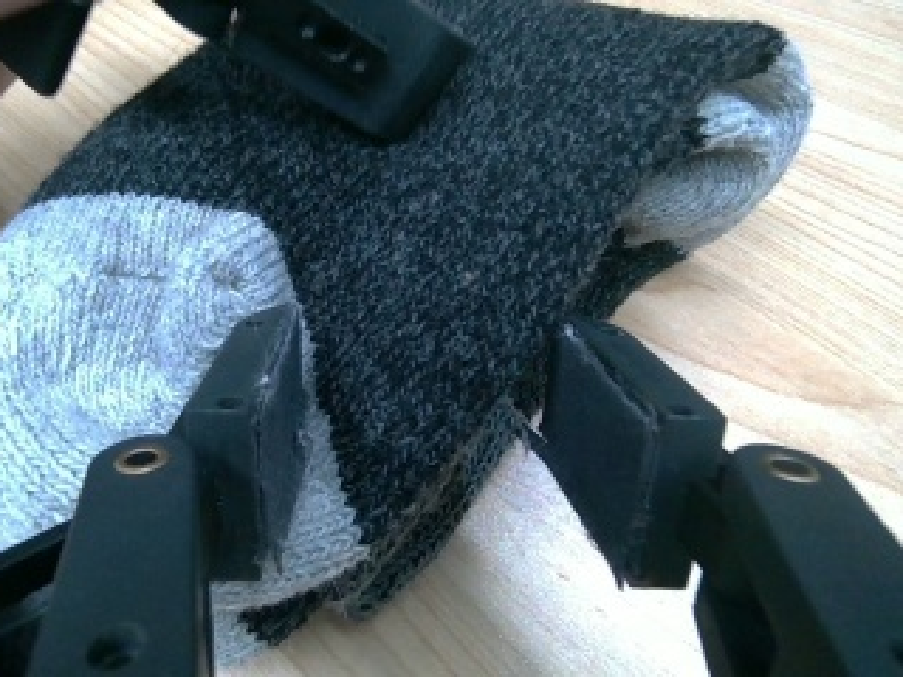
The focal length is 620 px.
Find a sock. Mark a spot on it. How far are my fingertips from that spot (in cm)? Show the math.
Where the fingertips would meet: pixel (422, 373), depth: about 11.2 cm
Sock: pixel (602, 145), depth: about 12.0 cm
Ahead = object depth - fingertip depth = 12.0 - 11.2 = 0.8 cm
Right of the fingertips: about 3.6 cm
Down from the fingertips: about -4.4 cm
Total distance = sqrt(ahead^2 + right^2 + down^2) = sqrt(0.8^2 + 3.6^2 + (-4.4)^2) = 5.7 cm
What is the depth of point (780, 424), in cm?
14.7
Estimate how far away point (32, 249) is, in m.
0.115
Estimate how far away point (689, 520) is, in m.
0.073
